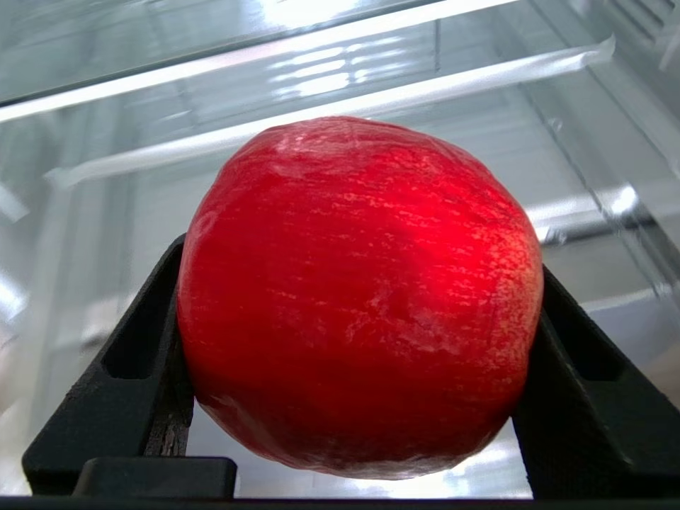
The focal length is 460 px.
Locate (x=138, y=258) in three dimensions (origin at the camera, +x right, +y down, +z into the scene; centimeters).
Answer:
(-16.7, 0.2, 36.4)

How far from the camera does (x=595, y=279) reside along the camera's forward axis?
1.295ft

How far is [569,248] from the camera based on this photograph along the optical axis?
0.413 meters

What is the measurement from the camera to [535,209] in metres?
0.379

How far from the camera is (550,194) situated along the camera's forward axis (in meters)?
0.387

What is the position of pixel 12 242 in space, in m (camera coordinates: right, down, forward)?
(-0.241, -0.009, 0.317)

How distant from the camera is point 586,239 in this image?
1.364 feet

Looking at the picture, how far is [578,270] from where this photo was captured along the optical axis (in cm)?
40.0

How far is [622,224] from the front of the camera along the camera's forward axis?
1.331 feet

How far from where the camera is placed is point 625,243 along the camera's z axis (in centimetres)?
40.8

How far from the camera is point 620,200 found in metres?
0.393

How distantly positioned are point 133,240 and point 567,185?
35.5 centimetres

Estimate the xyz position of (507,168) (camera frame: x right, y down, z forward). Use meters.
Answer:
(0.136, -0.072, 0.393)
